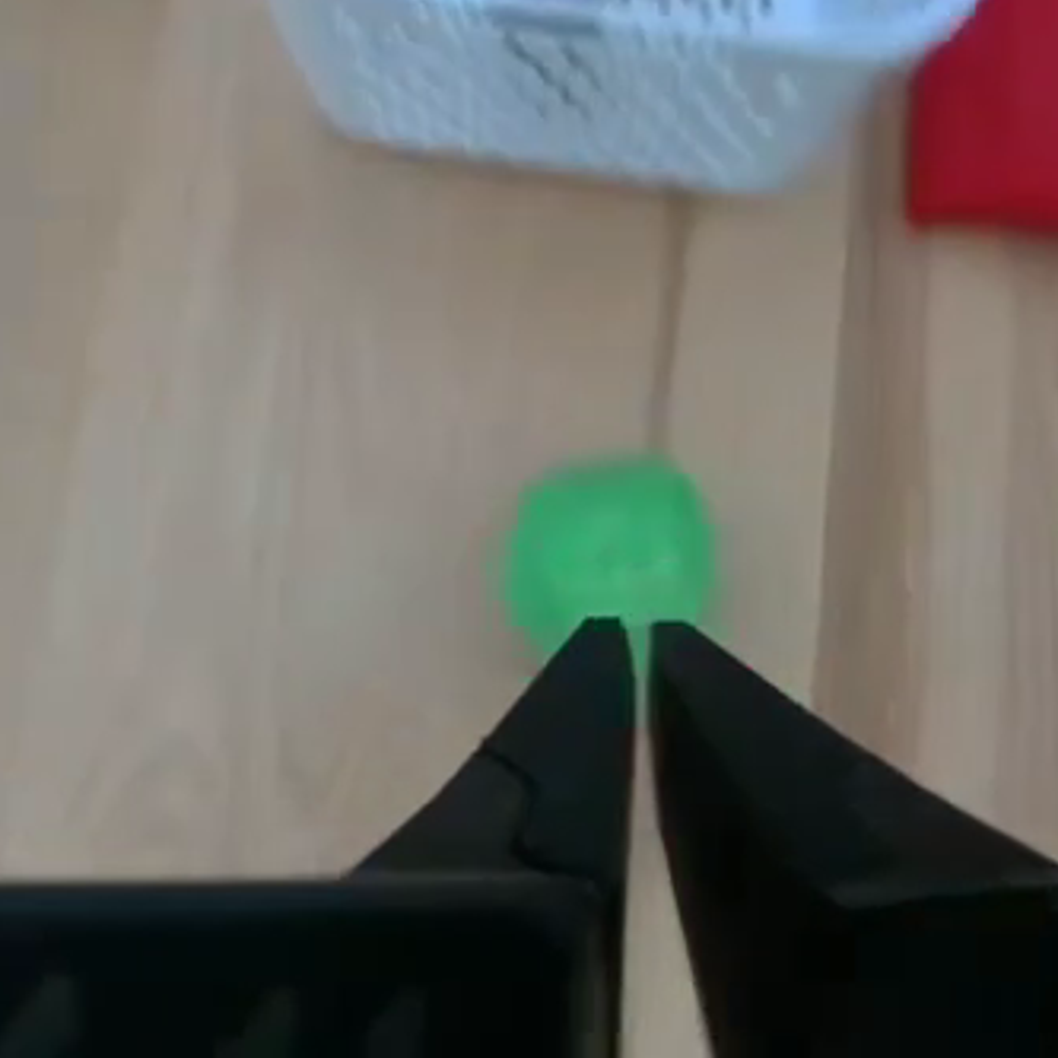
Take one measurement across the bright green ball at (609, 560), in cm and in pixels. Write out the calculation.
Actual size ≈ 4.5 cm
Endpoints: (509, 560), (713, 560)
Size in pixels = 713 - 509 = 204 px
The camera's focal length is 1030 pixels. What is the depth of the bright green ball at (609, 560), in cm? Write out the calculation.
Distance = focal length · actual size / size in pixels = 1030 · 4.5 / 204 = 22.7 cm
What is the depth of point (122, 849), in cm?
24.2
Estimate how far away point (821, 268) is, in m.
0.272
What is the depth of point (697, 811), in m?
0.084
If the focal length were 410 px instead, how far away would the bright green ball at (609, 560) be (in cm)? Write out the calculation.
Distance = focal length · actual size / size in pixels = 410 · 4.5 / 204 = 9.0 cm
